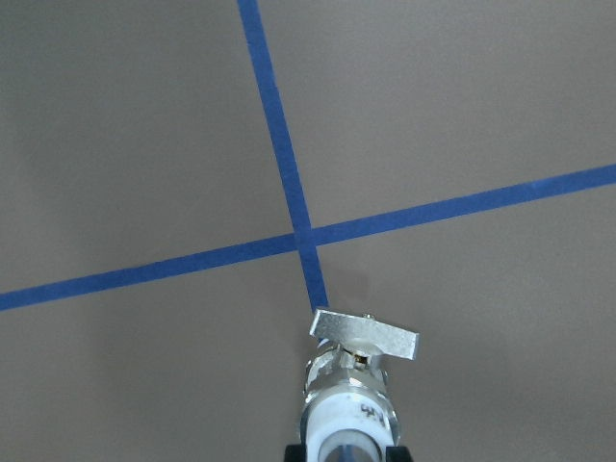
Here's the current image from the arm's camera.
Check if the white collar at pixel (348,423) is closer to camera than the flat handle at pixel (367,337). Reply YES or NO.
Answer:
YES
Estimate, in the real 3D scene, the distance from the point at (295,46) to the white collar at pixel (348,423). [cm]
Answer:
about 18 centimeters
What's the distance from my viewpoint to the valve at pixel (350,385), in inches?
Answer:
about 7 inches
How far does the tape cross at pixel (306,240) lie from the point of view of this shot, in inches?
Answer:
about 10 inches
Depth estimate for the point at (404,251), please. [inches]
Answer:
about 10 inches
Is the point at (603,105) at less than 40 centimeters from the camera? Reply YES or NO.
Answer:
YES
